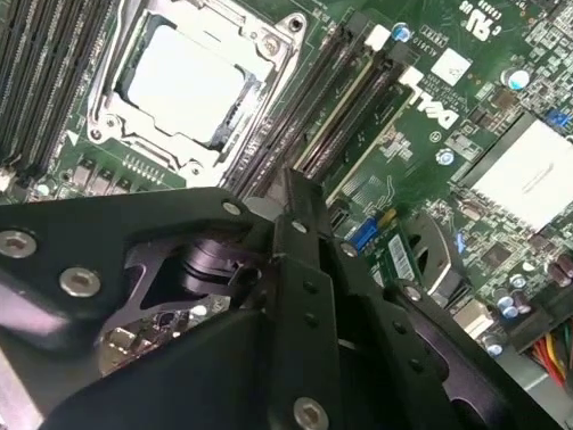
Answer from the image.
Depth to the point at (442, 416), please. (in meters)
about 0.077m
Tell me if the point at (359, 404) is nearer to the camera than 0.05m.
no
Which object lies further away from the lens, the point at (401, 22) or the point at (262, 187)?
the point at (262, 187)
Please tell me the depth of the point at (42, 125) as seen from the camera. (in meters)
about 0.218m
quick check: the point at (335, 143) or the point at (415, 311) closer to cam?
the point at (415, 311)
Length of the straight line joining the point at (359, 404) and the point at (42, 125) in meters?
about 0.207m
I need the actual distance from the point at (401, 22) to the point at (442, 416), not the on-screen one. (in meters)
about 0.164m
